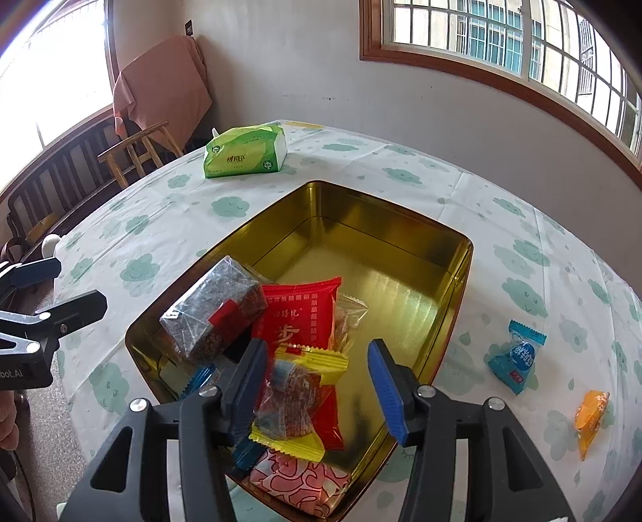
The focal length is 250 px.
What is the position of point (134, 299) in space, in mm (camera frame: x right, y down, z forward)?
(-194, 24, 212)

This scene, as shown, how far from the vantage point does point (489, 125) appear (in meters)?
0.673

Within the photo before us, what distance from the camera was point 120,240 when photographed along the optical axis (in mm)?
284

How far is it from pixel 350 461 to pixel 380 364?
8.6 centimetres

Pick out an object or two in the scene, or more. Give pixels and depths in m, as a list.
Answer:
- red packet (305, 313): 0.146 m
- pink-patterned packet (297, 482): 0.094 m
- blue sweet (516, 353): 0.139 m
- dark seed block (213, 309): 0.128 m
- green tissue pack (245, 151): 0.342 m
- yellow-edged snack packet (297, 398): 0.108 m

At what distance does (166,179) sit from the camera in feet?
1.325

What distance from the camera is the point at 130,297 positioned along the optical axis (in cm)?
21.4

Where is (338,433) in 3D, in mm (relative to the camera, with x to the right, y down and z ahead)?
(12, 86, 118)

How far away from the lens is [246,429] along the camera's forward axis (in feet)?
0.244

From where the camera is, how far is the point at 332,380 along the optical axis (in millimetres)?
121

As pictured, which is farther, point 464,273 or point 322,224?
point 322,224

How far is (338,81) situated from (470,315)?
4.350 ft

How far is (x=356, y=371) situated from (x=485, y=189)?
0.401 meters

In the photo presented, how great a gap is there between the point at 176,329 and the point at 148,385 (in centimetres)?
4.0

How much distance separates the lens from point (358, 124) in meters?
1.095

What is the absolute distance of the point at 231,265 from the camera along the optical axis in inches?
5.80

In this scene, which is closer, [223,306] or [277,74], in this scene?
[223,306]

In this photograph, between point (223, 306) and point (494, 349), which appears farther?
point (494, 349)
